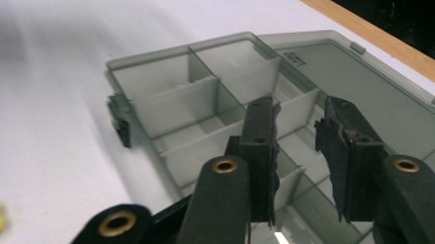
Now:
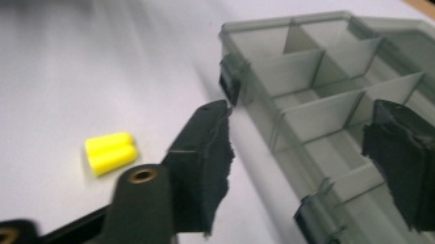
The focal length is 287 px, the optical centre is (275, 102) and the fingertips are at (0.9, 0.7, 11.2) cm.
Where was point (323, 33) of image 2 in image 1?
[226, 57]
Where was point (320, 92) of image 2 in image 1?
[223, 119]
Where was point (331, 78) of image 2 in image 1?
[230, 104]
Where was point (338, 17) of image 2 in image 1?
[241, 39]
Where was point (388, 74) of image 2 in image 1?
[294, 90]
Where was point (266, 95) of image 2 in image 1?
[147, 136]
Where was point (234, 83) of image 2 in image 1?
[121, 124]
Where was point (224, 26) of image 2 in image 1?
[108, 64]
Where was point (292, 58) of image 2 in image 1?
[186, 90]
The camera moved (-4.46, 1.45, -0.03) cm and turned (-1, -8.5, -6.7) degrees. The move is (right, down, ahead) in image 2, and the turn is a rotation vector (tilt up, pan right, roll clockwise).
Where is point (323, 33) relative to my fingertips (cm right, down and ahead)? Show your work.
In image 1: (226, 57)
Lens distortion: small
With the camera's turn undone = (226, 57) rotated by (1, 8.5, 6.7) degrees = (275, 50)
Disparity in x = 275 − 323 = -48 px
Pixels from centre = 275 − 275 = 0 px
Depth = (focal length × move right − pixels from centre × move ahead) ÷ disparity = (287 × (-4.46) − 0 × (-0.03)) ÷ (-48) = (-1280.02 − 0) ÷ (-48) = -1280.02 ÷ (-48) = 26.7 cm
Right of the camera = (x − centre x) × depth ÷ focal length = (323 − 275) × 26.7 ÷ 287 = 4.5 cm
Down from the camera = (y − centre y) × depth ÷ focal length = (33 − 102) × 26.7 ÷ 287 = -6.4 cm
Offset = (right, down, depth) − fingertips = (4.5, -6.4, 26.7) − (0.9, 0.7, 11.2) = (3.6, -7.1, 15.5) cm
Is that point where the fingertips would close? no
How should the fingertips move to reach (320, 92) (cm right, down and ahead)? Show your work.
In image 1: (223, 119)
Lens distortion: small
With the camera's turn undone = (223, 119) rotated by (1, 8.5, 6.7) degrees = (265, 110)
Disparity in x = 265 − 320 = -55 px
Pixels from centre = 265 − 275 = -10 px
Depth = (focal length × move right − pixels from centre × move ahead) ÷ disparity = (287 × (-4.46) − (-10) × (-0.03)) ÷ (-55) = (-1280.02 − 0.3) ÷ (-55) = -1280.32 ÷ (-55) = 23.3 cm
Right of the camera = (x − centre x) × depth ÷ focal length = (320 − 275) × 23.3 ÷ 287 = 3.7 cm
Down from the camera = (y − centre y) × depth ÷ focal length = (92 − 102) × 23.3 ÷ 287 = -0.8 cm
Offset = (right, down, depth) − fingertips = (3.7, -0.8, 23.3) − (0.9, 0.7, 11.2) = (2.8, -1.5, 12.1) cm
Is that point where the fingertips would close? no
